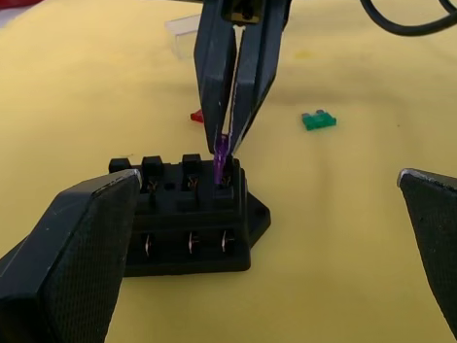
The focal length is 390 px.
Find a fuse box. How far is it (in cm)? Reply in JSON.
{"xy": [190, 220], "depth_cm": 15.4}
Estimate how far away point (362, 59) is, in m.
0.29
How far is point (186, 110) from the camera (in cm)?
26.1
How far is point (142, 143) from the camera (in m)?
0.24
